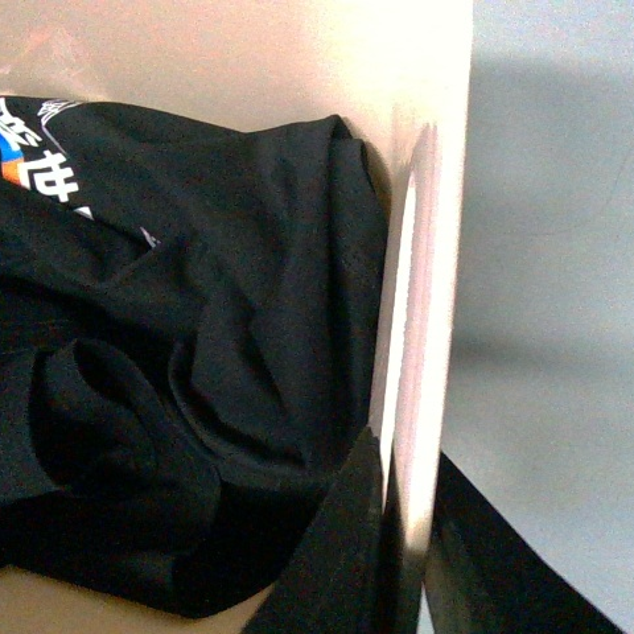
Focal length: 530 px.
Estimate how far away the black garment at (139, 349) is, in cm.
24.3
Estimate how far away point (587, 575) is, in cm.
29.5
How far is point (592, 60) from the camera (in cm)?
31.2
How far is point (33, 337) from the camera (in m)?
0.25
